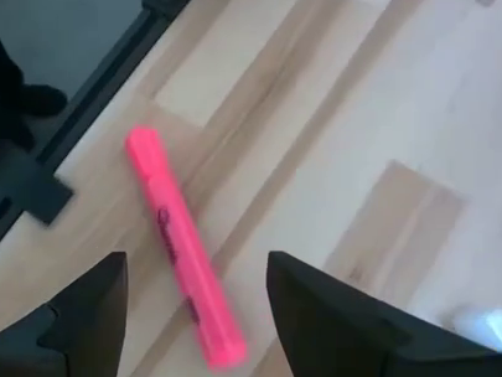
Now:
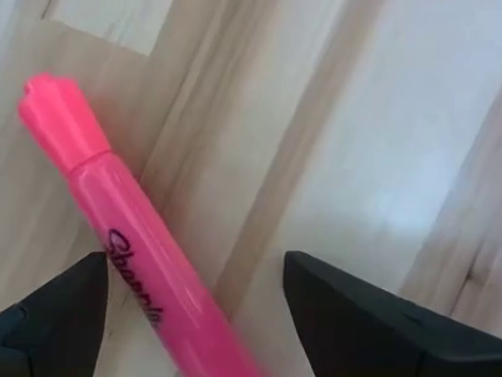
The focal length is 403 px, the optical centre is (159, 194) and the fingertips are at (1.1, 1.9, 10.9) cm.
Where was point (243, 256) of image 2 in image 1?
[233, 241]
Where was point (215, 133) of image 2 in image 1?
[229, 172]
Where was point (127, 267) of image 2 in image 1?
[165, 228]
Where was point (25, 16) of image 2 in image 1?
[139, 96]
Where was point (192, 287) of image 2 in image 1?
[200, 253]
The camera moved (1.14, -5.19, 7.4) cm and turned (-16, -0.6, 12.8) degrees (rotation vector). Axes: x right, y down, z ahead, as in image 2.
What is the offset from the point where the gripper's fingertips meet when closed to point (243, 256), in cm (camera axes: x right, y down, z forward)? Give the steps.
In image 1: (233, 241)
Lens distortion: small
Corrected for the turn = (233, 241) rotated by (16, 0.6, -12.8) degrees = (234, 110)
Disparity in y = 110 − 256 = -146 px
Pixels from centre = 110 − 194 = -84 px
Depth = (focal length × move down − pixels from centre × move ahead) / disparity = (403 × (-5.19) − (-84) × 7.4) / (-146) = (-2091.57 − (-621.6)) / (-146) = -1469.97 / (-146) = 10.1 cm
Right of the camera = (x − centre x) × depth / focal length = (243 − 159) × 10.1 / 403 = 2.1 cm
Down from the camera = (y − centre y) × depth / focal length = (256 − 194) × 10.1 / 403 = 1.6 cm
Offset = (right, down, depth) − fingertips = (2.1, 1.6, 10.1) − (1.1, 1.9, 10.9) = (1.0, -0.3, -0.8) cm
Would closing now pinch that exact spot? yes
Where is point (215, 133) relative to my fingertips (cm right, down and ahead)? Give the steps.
In image 1: (229, 172)
Lens distortion: small
Corrected for the turn = (229, 172) rotated by (16, 0.6, -12.8) degrees = (218, 38)
Disparity in y = 38 − 133 = -95 px
Pixels from centre = 38 − 194 = -156 px
Depth = (focal length × move down − pixels from centre × move ahead) / disparity = (403 × (-5.19) − (-156) × 7.4) / (-95) = (-2091.57 − (-1154.4)) / (-95) = -937.17 / (-95) = 9.9 cm
Right of the camera = (x − centre x) × depth / focal length = (215 − 159) × 9.9 / 403 = 1.4 cm
Down from the camera = (y − centre y) × depth / focal length = (133 − 194) × 9.9 / 403 = -1.5 cm
Offset = (right, down, depth) − fingertips = (1.4, -1.5, 9.9) − (1.1, 1.9, 10.9) = (0.3, -3.4, -1.0) cm
Would closing now pinch that exact spot? no
